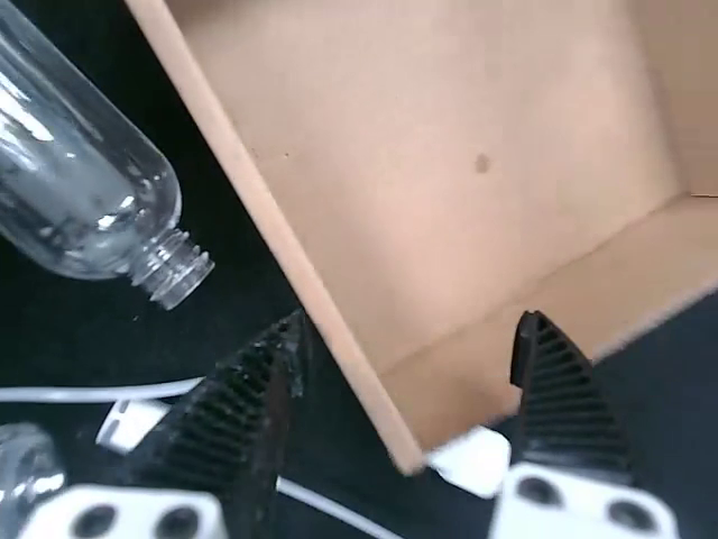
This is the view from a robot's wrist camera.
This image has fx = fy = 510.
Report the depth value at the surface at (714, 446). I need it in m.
Approx. 0.223 m.
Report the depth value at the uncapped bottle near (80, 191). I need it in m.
Approx. 0.136 m.
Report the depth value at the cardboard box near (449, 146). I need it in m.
Approx. 0.175 m.
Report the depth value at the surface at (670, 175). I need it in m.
Approx. 0.196 m.
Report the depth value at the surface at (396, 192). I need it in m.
Approx. 0.174 m.
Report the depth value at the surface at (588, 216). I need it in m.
Approx. 0.191 m.
